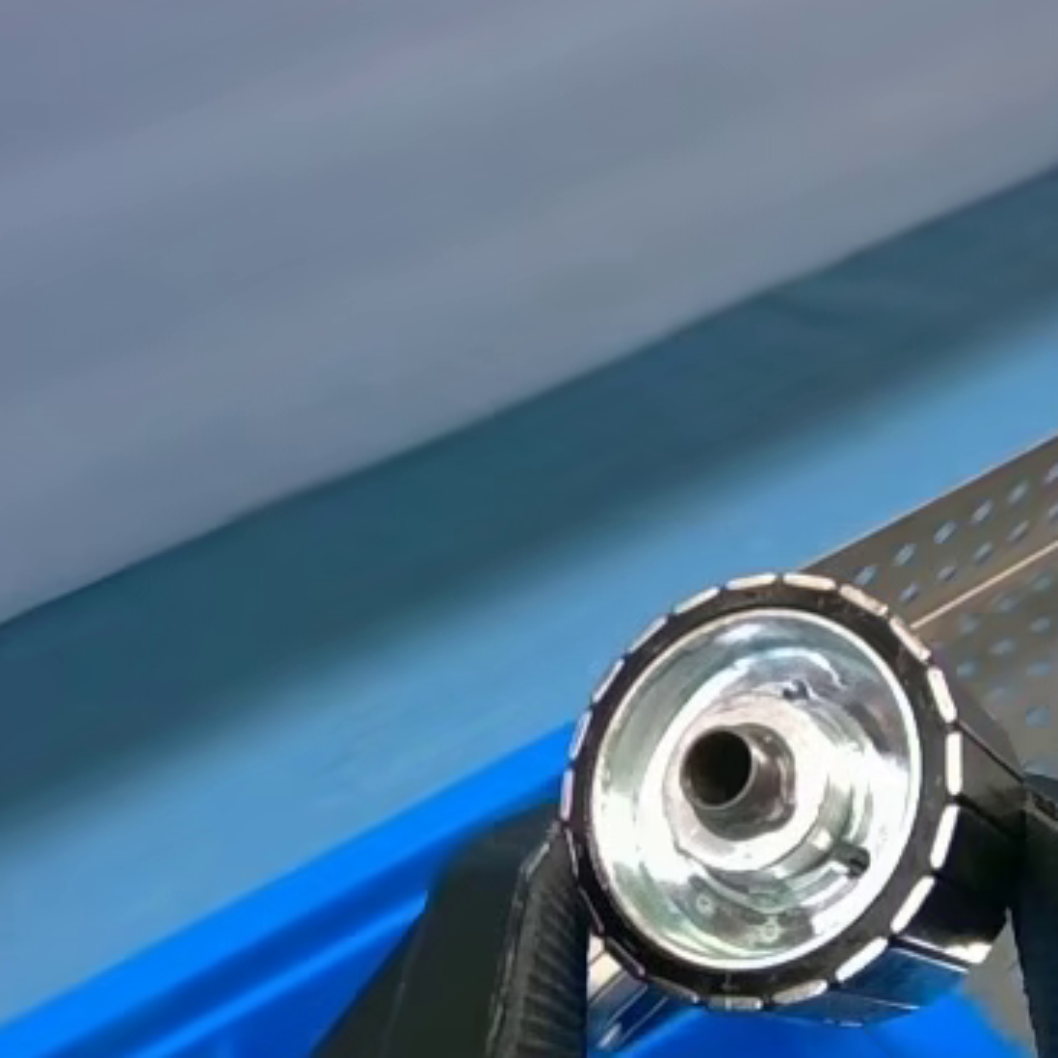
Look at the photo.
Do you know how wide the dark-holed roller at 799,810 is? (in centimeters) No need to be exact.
Best guess: 4 centimetres.

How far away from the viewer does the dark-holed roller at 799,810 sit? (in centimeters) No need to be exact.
Roughly 10 centimetres from the viewpoint.

